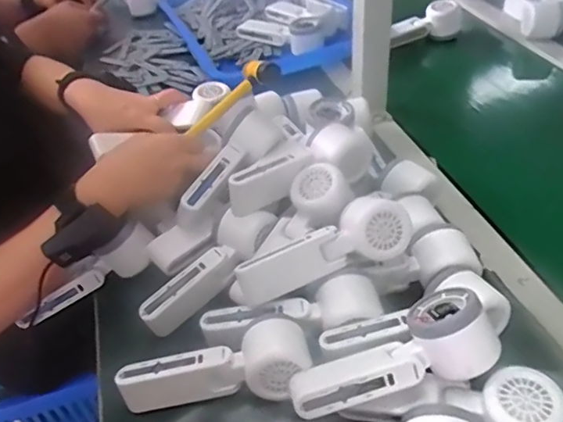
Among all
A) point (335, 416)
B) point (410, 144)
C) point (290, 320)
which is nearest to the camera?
point (335, 416)

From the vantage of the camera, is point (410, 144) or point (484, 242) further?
point (410, 144)

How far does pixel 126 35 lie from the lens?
3.139ft

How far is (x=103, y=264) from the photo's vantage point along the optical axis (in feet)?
1.872

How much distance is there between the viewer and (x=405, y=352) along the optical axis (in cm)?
43.8

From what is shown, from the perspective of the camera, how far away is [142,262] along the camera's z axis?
0.575 metres

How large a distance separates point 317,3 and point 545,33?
0.379 metres

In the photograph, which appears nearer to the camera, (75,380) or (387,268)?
(387,268)

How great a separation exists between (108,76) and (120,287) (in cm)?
29.1

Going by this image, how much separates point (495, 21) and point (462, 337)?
2.673 feet

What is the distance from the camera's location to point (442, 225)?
550mm

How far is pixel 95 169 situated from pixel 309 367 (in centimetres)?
27.8

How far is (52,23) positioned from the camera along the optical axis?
0.928 m

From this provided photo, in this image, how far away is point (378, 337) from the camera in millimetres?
462

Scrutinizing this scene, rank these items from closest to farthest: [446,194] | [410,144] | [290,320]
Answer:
[290,320], [446,194], [410,144]

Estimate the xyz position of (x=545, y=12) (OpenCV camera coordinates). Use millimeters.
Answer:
(425, -320, 902)

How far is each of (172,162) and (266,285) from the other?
0.516 feet

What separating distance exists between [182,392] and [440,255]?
26.7cm

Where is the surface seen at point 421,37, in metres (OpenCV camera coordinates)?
(0.244, -0.302, 0.961)

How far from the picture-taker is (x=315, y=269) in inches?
20.08

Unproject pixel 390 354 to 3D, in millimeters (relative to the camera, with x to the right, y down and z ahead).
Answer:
(88, 116, 443)

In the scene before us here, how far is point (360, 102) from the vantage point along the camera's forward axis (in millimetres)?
723

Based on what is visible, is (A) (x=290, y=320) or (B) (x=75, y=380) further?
(B) (x=75, y=380)
